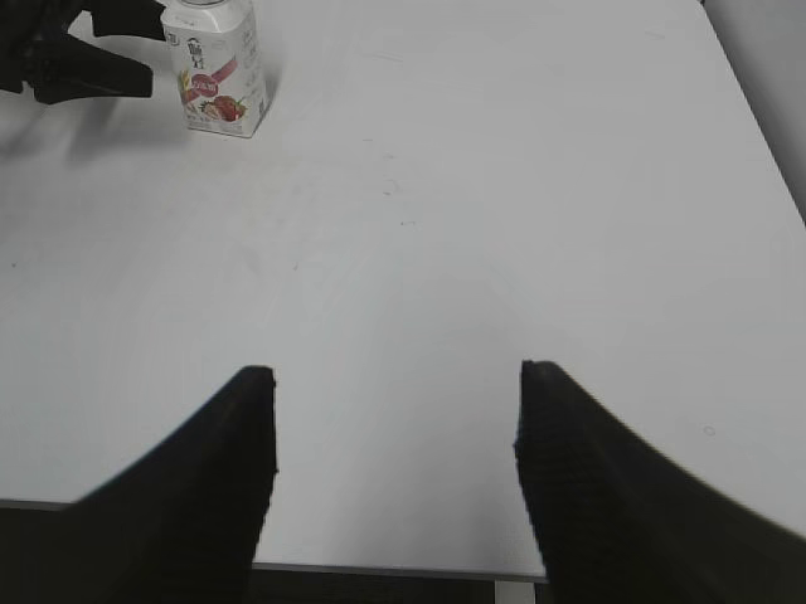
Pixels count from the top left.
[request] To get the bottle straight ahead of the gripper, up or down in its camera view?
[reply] up
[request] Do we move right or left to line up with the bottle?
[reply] left
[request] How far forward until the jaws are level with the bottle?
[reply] ~37.3 centimeters
